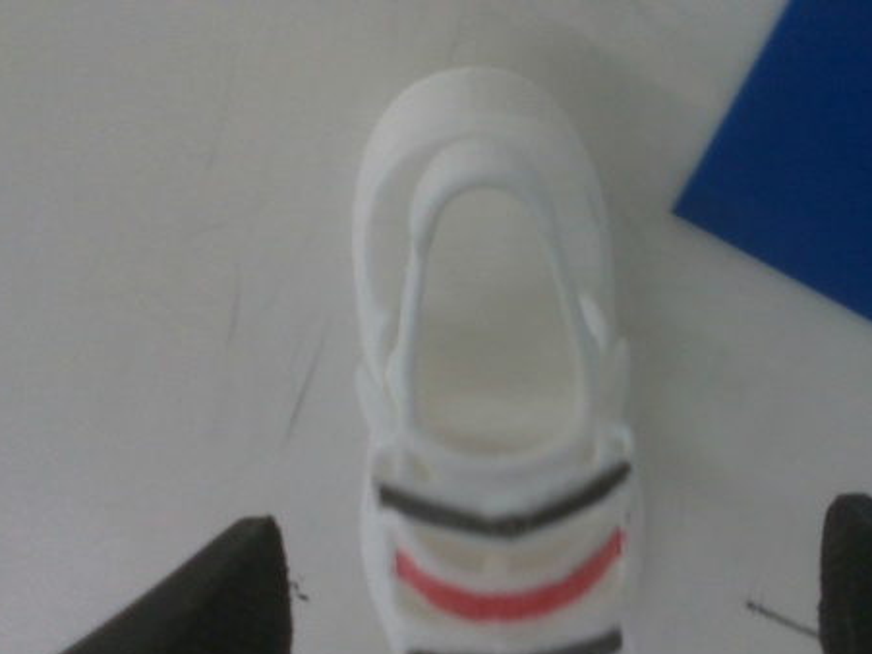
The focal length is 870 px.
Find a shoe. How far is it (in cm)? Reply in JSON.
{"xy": [501, 502], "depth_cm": 16.2}
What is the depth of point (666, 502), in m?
0.195
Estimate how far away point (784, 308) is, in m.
0.187
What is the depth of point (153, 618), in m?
0.088
